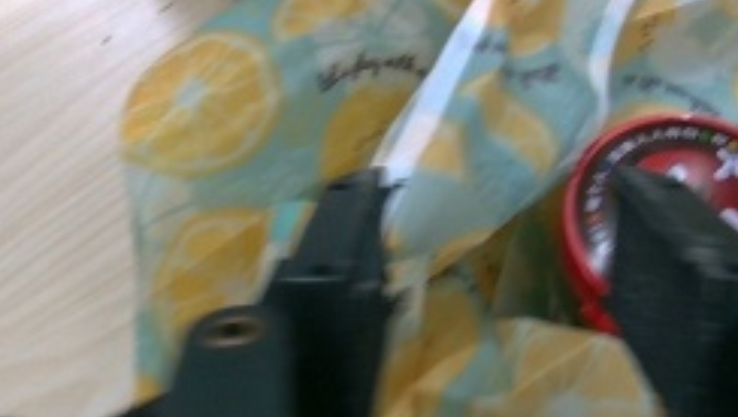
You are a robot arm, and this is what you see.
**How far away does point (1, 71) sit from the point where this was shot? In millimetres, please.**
339 millimeters

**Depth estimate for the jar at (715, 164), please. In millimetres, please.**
167 millimeters

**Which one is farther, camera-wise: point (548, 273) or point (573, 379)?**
point (548, 273)

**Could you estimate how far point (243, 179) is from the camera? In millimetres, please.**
194 millimeters

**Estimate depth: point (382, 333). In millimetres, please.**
89 millimeters

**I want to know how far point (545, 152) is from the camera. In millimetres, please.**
180 millimeters

